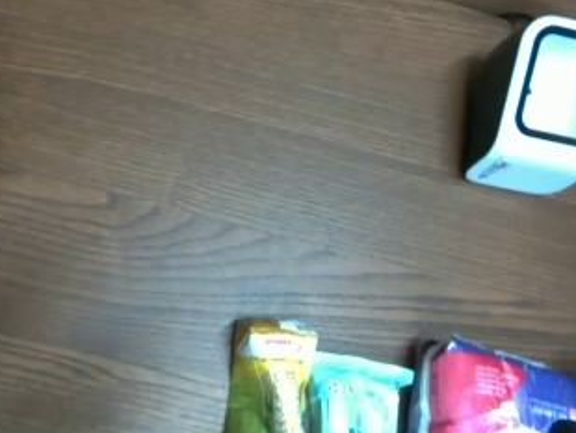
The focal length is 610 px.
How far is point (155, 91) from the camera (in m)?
0.492
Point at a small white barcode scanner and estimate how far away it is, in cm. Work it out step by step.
Pixel: (547, 86)
Endpoints: (520, 189), (563, 18)
Size in pixels = √((563 - 520)² + (189 - 18)²) = 176 px
Physical size ≈ 13.6 cm
Distance = focal length × physical size / size in pixels = 610 × 13.6 / 176 = 47.1 cm
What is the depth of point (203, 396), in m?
0.458
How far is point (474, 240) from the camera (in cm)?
51.3
